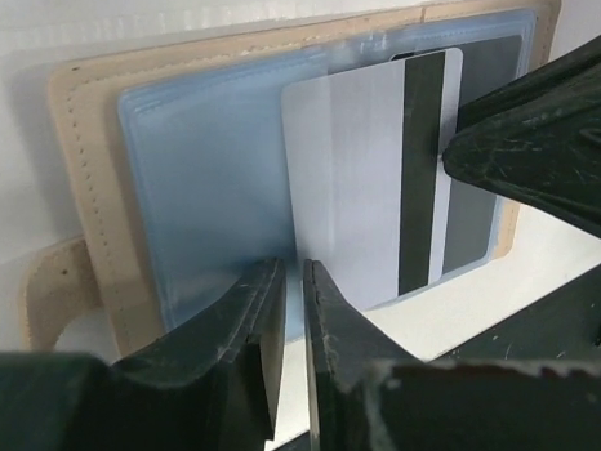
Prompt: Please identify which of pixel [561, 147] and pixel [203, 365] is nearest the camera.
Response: Pixel [203, 365].

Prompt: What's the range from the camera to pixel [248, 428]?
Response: Around 9.2 centimeters.

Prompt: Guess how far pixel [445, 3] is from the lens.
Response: Around 14.2 centimeters.

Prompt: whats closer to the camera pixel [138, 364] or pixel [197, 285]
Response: Pixel [138, 364].

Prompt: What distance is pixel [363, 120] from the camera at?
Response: Around 13.8 centimeters.

